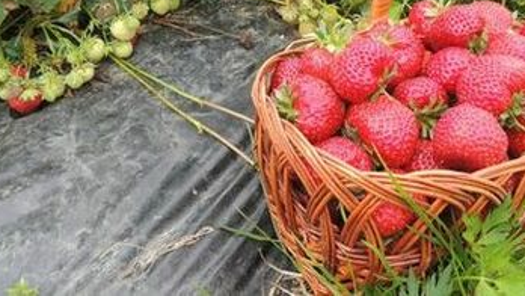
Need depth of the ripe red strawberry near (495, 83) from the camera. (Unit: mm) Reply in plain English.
The camera is 667 millimetres from the ripe red strawberry near (495, 83).

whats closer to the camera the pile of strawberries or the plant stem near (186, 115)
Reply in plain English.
The pile of strawberries is closer.

